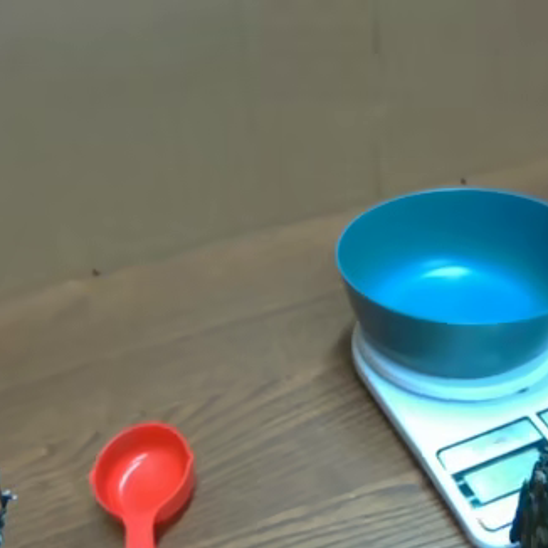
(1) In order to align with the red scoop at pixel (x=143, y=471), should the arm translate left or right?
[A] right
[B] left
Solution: B
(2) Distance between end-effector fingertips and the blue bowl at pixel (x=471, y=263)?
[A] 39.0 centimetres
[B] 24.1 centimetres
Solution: A
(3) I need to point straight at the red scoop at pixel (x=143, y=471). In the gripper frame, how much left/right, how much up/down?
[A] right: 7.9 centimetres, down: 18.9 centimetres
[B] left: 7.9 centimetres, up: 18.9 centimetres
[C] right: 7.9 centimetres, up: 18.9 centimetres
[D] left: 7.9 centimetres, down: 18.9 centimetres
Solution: D
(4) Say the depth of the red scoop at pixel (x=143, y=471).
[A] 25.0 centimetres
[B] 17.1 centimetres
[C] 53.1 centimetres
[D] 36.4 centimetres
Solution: D
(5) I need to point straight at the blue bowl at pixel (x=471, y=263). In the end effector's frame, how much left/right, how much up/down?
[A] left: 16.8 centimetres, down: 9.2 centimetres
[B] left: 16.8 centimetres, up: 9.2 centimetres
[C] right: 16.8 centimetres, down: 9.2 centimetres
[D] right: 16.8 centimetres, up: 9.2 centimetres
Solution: C
